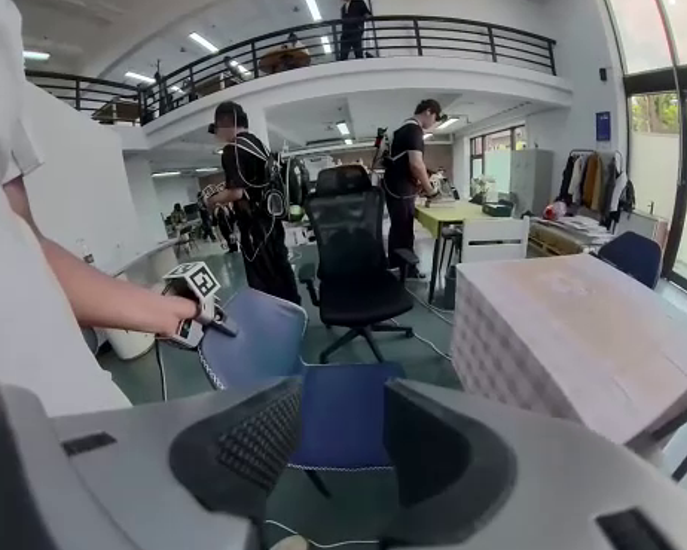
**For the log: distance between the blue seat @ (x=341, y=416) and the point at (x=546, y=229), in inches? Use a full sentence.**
A straight line from the blue seat @ (x=341, y=416) to the point at (x=546, y=229) would be 140.9 in long.

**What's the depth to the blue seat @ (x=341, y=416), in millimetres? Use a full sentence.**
From the viewpoint of this photo, the blue seat @ (x=341, y=416) is 634 mm away.

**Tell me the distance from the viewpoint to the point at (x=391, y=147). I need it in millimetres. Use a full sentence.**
From the lens, the point at (x=391, y=147) is about 1768 mm away.

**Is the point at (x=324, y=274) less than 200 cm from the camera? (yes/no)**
yes

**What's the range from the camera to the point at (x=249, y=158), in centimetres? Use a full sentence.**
From where the picture was taken, the point at (x=249, y=158) is about 121.5 cm away.

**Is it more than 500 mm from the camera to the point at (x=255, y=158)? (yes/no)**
yes

